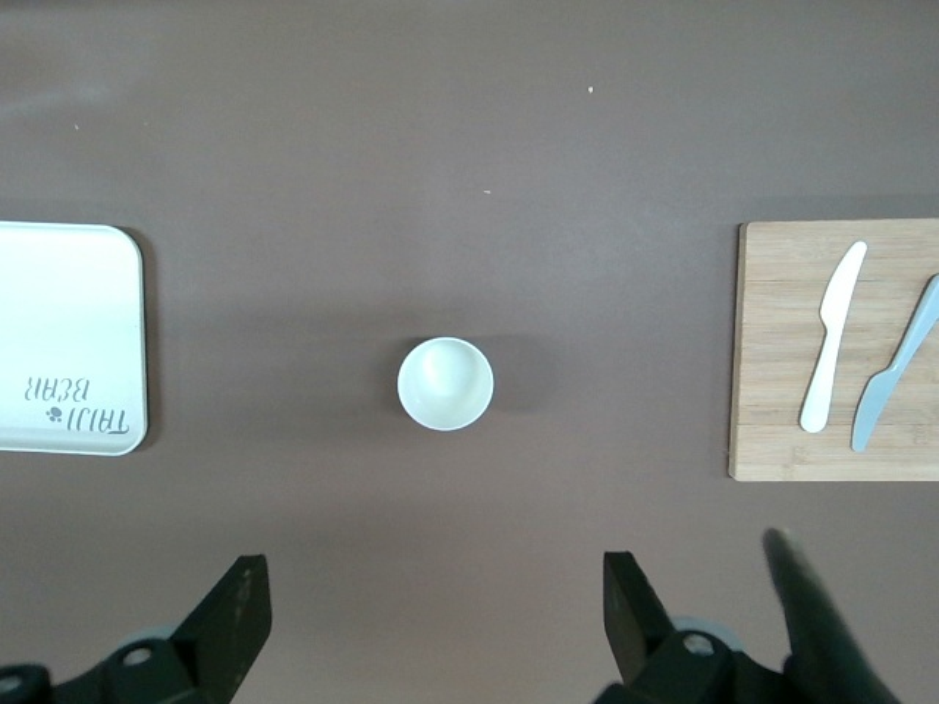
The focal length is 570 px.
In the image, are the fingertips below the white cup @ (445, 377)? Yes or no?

yes

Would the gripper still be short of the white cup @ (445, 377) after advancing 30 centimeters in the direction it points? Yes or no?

yes

